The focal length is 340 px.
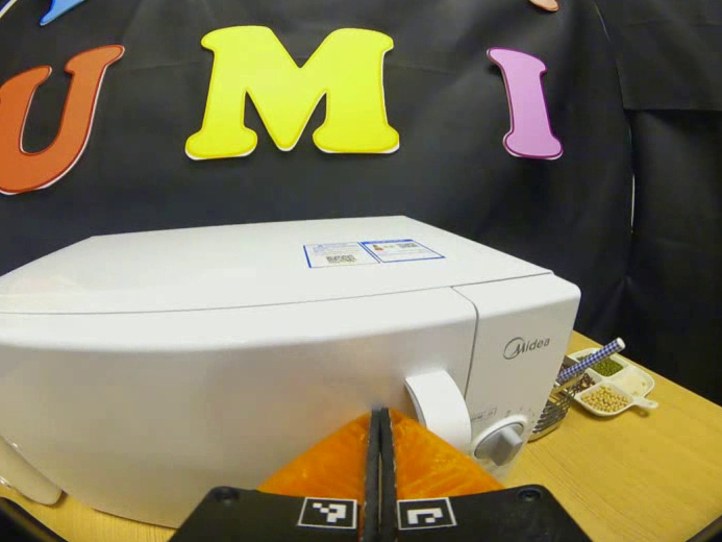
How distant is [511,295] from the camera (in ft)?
0.434

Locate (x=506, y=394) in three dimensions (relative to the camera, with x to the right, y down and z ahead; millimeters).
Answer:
(71, 71, 144)

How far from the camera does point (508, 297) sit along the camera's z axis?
130 mm

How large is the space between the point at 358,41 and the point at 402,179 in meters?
0.294

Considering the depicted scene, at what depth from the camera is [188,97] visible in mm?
385

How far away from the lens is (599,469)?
20.8cm

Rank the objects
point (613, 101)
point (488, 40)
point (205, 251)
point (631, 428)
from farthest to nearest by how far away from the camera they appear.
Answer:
1. point (613, 101)
2. point (488, 40)
3. point (631, 428)
4. point (205, 251)

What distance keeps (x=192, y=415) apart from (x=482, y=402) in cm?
13.0

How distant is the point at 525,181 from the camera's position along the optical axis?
559 millimetres

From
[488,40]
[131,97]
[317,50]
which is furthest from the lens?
[488,40]

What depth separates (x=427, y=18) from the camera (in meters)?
0.449

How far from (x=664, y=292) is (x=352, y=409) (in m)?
0.854

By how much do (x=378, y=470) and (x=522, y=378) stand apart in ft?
0.301

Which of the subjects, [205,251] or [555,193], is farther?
[555,193]

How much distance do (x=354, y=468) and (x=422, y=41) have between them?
671mm

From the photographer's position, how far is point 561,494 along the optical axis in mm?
194

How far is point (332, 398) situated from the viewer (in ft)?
0.392

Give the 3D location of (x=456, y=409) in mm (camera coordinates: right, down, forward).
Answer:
(36, 62, 116)

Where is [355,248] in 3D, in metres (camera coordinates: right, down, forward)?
(-0.003, -0.016, 0.208)

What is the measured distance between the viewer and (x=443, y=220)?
0.543 metres

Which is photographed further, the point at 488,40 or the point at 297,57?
the point at 488,40

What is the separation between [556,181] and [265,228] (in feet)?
1.916

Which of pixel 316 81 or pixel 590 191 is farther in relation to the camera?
pixel 590 191
